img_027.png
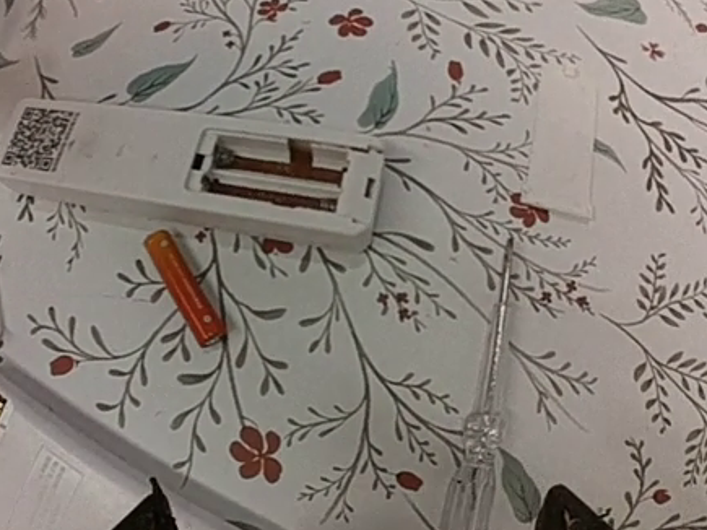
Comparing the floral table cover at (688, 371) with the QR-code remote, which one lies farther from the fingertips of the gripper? the QR-code remote
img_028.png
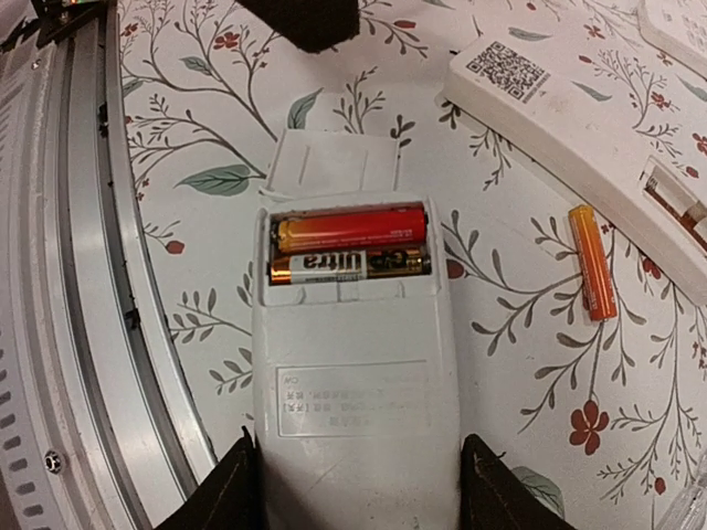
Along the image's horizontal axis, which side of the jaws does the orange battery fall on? right
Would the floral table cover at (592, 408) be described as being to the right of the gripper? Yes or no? yes
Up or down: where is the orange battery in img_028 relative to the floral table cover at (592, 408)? up
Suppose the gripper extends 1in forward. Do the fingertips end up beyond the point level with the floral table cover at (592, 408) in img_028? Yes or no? yes
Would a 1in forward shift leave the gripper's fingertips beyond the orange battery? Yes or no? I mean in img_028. no
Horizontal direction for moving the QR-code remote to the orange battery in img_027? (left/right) right
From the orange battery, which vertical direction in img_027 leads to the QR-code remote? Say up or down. up
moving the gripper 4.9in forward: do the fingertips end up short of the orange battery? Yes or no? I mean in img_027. no
